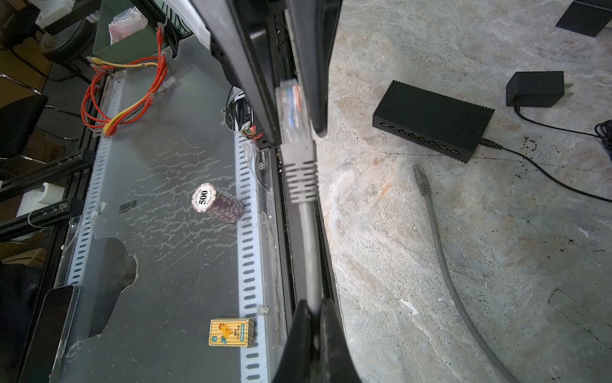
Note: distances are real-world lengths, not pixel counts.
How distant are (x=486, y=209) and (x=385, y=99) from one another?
19.2 centimetres

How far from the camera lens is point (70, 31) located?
1.073 m

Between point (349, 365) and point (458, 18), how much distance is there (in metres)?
0.500

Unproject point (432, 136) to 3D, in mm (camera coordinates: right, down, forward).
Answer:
(157, -64, 289)

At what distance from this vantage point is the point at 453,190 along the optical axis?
28.6 cm

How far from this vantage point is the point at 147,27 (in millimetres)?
526

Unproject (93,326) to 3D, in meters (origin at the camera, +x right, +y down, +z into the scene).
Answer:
(-0.379, 0.222, 0.368)

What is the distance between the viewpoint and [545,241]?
0.245m

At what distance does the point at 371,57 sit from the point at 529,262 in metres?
0.362

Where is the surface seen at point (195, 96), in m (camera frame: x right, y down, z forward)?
(-0.270, -0.192, 0.484)

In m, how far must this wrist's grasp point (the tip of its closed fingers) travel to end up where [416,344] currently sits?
0.225

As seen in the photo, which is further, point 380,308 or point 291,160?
point 380,308

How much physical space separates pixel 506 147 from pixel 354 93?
0.755ft

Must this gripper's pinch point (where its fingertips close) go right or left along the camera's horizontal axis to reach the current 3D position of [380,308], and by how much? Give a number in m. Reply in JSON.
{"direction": "right", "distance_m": 0.082}

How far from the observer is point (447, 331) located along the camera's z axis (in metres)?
0.243

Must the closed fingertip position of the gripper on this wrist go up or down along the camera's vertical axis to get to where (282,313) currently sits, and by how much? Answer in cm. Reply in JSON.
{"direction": "down", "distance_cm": 10.9}

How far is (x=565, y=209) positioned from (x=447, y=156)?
134mm

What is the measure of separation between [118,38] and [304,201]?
0.788 meters

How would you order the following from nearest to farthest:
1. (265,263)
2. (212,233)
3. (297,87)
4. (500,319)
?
(297,87)
(500,319)
(265,263)
(212,233)

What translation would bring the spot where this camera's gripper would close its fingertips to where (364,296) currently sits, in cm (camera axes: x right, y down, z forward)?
(6.4, 7.9, 18.1)

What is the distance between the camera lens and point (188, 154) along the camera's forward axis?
0.433 m

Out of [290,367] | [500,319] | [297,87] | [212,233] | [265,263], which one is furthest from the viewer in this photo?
[212,233]

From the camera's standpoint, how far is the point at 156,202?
41.7 cm

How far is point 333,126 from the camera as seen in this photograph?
0.366 meters

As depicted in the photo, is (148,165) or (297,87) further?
(148,165)

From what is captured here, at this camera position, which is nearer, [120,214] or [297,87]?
[297,87]

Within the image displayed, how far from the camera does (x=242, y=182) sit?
376mm
